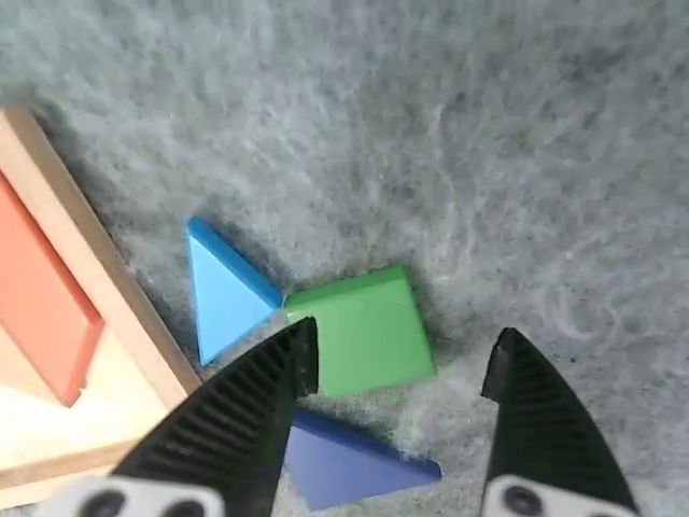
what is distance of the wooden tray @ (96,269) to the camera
5.4in or so.

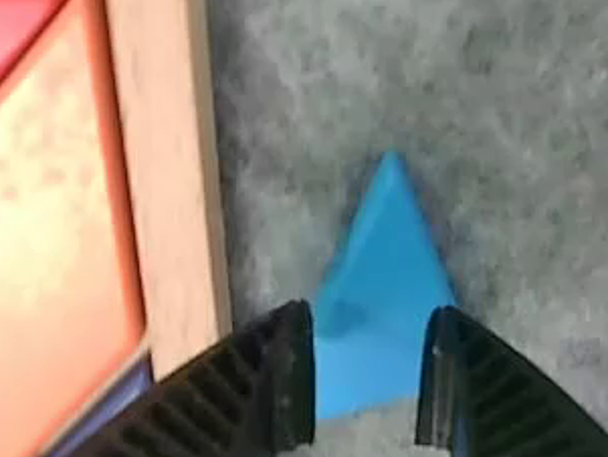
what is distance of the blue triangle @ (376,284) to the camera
5.2in or so.

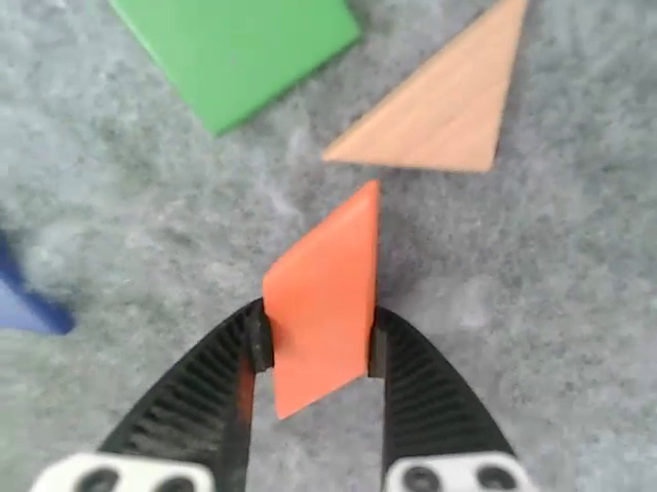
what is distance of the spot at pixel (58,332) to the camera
5.1in or so.

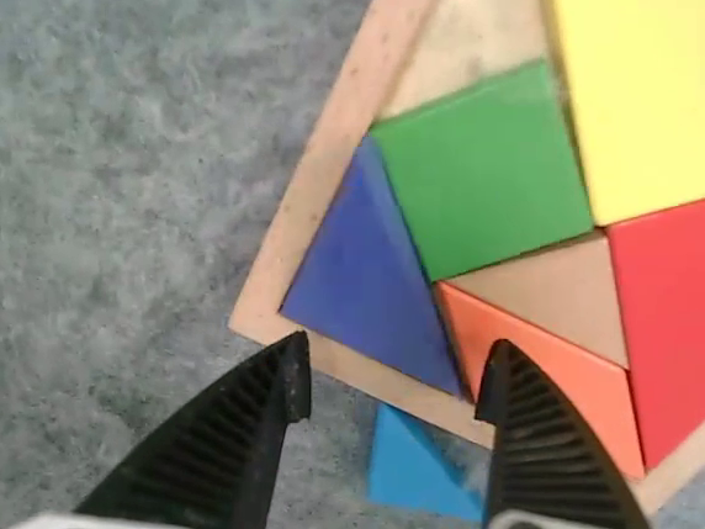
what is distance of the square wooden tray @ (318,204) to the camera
4.9in or so.

